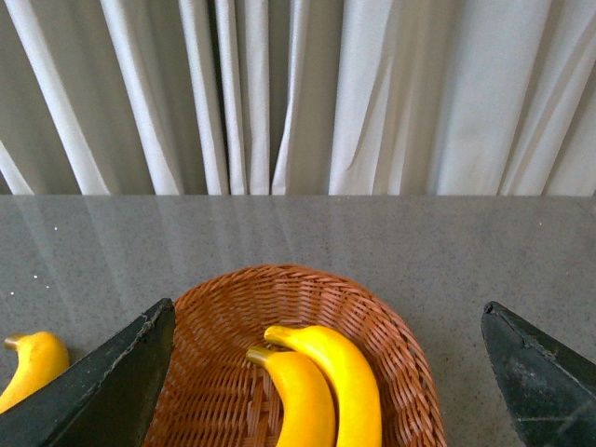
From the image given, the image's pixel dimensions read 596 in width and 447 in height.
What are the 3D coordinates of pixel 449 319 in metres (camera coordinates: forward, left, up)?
(0.408, -0.167, -0.102)

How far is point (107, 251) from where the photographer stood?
0.528 meters

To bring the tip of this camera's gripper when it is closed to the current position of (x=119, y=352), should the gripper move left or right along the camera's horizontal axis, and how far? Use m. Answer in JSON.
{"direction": "left", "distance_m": 0.044}

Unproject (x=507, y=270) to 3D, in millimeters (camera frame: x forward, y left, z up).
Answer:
(477, -270, -55)

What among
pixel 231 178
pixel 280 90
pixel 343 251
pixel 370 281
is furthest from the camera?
pixel 231 178

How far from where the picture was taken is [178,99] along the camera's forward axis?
0.614 meters

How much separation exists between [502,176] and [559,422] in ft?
2.074

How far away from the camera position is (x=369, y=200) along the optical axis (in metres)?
0.646

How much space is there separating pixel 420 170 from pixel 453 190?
0.066 m

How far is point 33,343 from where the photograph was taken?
349mm

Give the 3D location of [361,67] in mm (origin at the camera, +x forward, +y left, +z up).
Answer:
(501, -86, 218)

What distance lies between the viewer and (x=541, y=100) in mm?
526

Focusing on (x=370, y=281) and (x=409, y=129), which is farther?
(x=409, y=129)

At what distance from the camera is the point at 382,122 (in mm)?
551

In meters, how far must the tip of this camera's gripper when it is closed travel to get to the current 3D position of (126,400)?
0.052

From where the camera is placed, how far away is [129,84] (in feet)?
1.860

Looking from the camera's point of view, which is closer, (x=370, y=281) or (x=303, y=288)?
(x=303, y=288)

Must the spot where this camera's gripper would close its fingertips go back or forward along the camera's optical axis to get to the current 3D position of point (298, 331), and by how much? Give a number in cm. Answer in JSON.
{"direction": "forward", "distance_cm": 25.7}

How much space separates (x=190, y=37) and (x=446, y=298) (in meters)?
0.494

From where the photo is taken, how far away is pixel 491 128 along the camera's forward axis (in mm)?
560

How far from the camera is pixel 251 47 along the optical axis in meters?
0.527

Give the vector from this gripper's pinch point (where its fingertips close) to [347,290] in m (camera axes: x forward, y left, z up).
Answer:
(0.260, -0.040, -0.038)

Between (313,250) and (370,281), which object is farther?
(313,250)

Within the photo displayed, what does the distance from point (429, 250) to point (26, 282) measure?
53.7 cm

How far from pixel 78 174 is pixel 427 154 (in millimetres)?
618

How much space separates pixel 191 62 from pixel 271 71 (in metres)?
0.119

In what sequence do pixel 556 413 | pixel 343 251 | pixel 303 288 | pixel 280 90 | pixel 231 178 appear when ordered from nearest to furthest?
1. pixel 556 413
2. pixel 303 288
3. pixel 343 251
4. pixel 280 90
5. pixel 231 178
